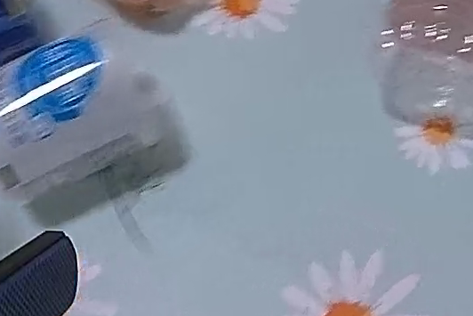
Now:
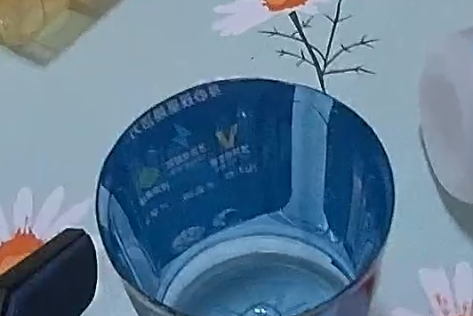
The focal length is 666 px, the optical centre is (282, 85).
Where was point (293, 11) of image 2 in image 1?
out of view
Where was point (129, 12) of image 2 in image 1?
out of view
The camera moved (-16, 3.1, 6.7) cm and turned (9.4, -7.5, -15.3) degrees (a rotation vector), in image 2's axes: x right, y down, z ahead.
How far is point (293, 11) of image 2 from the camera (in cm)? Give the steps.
Same point in image 1: out of view, so can't triangulate
Depth ≈ 30.8 cm
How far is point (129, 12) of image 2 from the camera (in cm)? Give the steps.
Same point in image 1: out of view, so can't triangulate
Depth ≈ 30.9 cm
